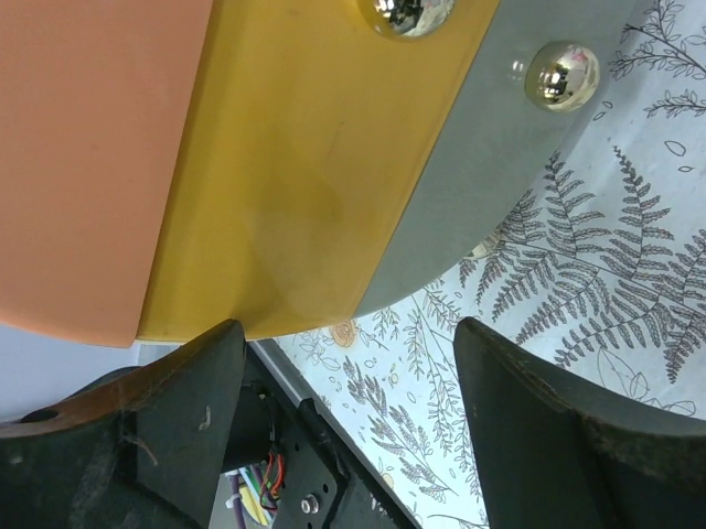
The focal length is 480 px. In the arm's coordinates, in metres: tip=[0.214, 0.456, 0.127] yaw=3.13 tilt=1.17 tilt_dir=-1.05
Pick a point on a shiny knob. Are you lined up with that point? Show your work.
Shiny knob: at (562, 77)
Spot straight below the gripper: (541, 314)
Gap right in the picture ≈ 0.051 m
Gap up in the picture ≈ 0.074 m
Picture right, in the arm's axes = (cos(yaw), sin(yaw)) = (cos(3.13), sin(3.13)) = (-1.000, 0.012)
Picture up, in the arm's axes = (-sin(yaw), cos(yaw)) = (-0.012, -1.000)
Move = gap right × picture right + gap up × picture up = 0.051 × (-1.000, 0.012) + 0.074 × (-0.012, -1.000) = (-0.052, -0.073) m
New position = tip + move = (0.214, 0.456) + (-0.052, -0.073) = (0.162, 0.383) m
Length of the move = √((-0.052)² + (-0.073)²) = 0.090 m
Lined up (within 0.02 m)? 0.090 ≥ 0.02, so no
